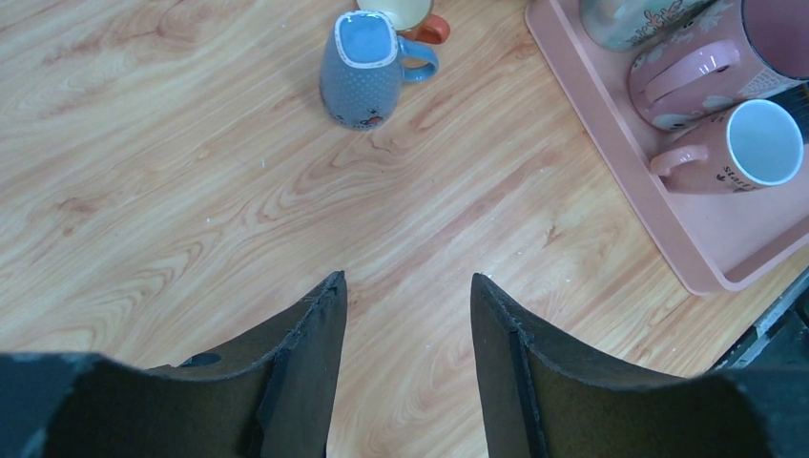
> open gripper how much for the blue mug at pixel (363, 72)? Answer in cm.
about 6.7 cm
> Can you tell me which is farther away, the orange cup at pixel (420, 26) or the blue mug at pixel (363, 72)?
the orange cup
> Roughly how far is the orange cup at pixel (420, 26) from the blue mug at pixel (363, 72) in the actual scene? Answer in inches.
about 3.2 in
